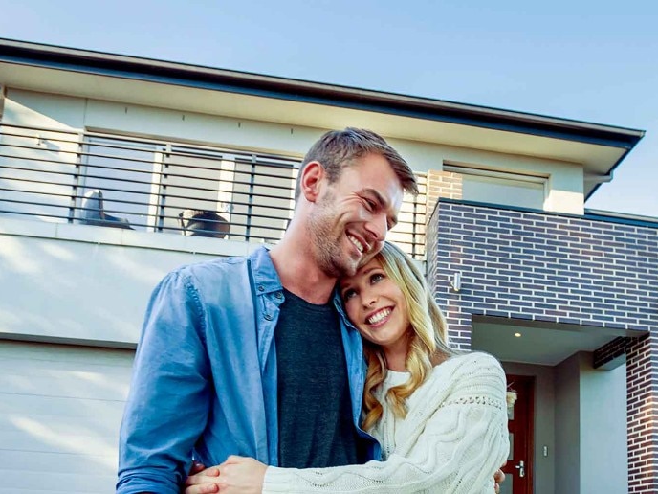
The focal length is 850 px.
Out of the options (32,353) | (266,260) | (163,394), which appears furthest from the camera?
(32,353)

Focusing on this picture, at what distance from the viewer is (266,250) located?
2341 millimetres

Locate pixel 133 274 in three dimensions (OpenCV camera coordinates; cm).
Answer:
(-211, 29, 919)

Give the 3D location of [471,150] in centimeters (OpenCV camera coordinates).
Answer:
(206, -140, 1235)

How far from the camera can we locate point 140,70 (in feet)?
35.6

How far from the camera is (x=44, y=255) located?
913cm

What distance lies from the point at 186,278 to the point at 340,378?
498 millimetres

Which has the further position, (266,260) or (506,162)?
(506,162)

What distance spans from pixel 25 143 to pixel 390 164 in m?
9.57

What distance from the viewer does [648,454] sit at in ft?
31.7

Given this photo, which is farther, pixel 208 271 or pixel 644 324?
pixel 644 324

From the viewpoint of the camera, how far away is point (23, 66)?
10.6m

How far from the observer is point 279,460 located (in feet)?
6.67

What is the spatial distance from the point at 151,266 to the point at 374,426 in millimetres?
7138

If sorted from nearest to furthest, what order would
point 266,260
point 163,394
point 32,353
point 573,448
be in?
point 163,394
point 266,260
point 32,353
point 573,448

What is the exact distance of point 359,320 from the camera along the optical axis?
254 cm

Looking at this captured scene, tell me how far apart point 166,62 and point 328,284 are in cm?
900

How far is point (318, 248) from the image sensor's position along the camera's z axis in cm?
231

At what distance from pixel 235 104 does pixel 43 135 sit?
100 inches

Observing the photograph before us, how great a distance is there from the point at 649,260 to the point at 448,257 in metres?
2.52

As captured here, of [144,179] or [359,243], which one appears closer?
[359,243]

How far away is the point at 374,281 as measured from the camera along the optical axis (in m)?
2.61

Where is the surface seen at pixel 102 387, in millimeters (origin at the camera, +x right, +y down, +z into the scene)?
(-2412, 1494, 9079)
